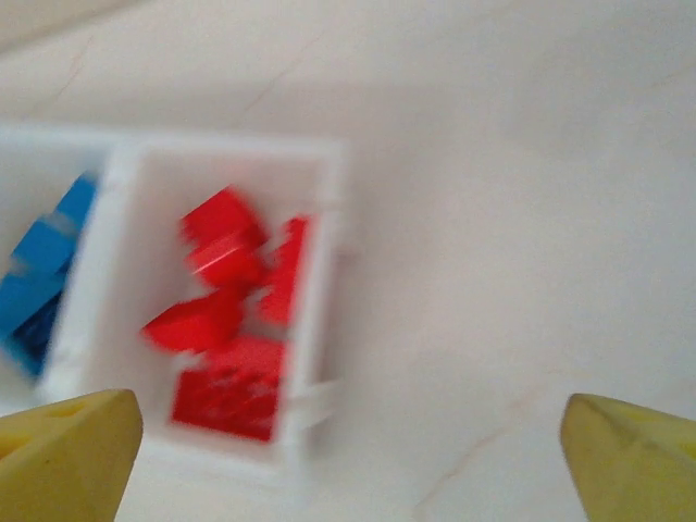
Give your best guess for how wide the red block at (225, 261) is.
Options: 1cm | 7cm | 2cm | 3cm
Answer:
3cm
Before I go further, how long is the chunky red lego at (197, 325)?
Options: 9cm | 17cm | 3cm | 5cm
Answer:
5cm
